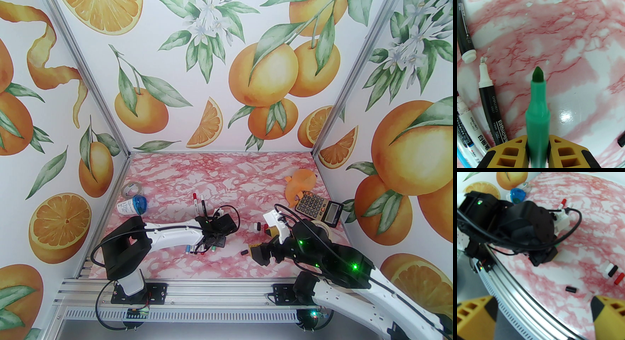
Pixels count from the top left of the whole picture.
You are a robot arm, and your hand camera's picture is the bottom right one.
Straight-line distance, gripper fingertips to the red cap at x=619, y=279? Report lengths in mm. Roughly is fine. Answer: Roughly 267 mm.
Would a 63 mm advance of the TCP along its approach vector fall short of the black cap at x=613, y=271? (Y/N) Answer: Y.
Do we move right or left to line up with the black cap at x=613, y=271? Answer: Right for the black cap at x=613, y=271.
